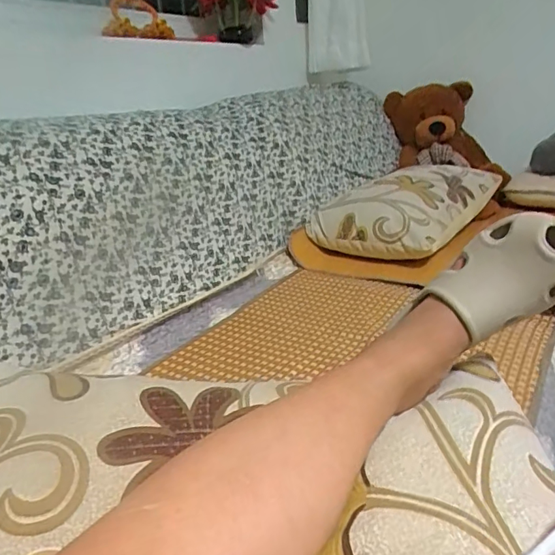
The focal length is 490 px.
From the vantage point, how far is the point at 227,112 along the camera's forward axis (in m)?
1.343

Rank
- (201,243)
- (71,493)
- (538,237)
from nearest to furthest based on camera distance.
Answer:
(71,493) < (538,237) < (201,243)

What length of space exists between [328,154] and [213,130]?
419mm

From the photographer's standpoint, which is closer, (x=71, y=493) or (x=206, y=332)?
(x=71, y=493)

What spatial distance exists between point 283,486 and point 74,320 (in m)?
0.537

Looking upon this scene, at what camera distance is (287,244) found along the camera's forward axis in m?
1.286

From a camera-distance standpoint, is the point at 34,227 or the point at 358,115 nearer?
the point at 34,227

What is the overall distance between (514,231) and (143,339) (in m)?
0.642

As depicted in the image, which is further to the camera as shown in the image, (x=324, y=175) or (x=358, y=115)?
(x=358, y=115)

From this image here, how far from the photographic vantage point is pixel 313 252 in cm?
132.4

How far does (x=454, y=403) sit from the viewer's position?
1.701 ft

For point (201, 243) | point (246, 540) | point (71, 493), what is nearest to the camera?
point (246, 540)

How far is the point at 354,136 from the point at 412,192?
1.372 ft

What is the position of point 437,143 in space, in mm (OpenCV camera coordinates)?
(607, -508, 1862)

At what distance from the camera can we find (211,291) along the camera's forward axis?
1.043m

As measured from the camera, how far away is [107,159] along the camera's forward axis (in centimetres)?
92.7

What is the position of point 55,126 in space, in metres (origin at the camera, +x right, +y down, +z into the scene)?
(-0.412, -0.280, 0.914)

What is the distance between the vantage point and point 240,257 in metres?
1.144

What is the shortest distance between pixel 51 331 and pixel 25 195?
21.8cm

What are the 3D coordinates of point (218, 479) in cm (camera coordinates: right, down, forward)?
(-4.7, 16.1, 39.3)

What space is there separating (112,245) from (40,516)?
0.540m

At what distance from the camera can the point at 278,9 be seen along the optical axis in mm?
1720

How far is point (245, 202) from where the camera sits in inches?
46.58
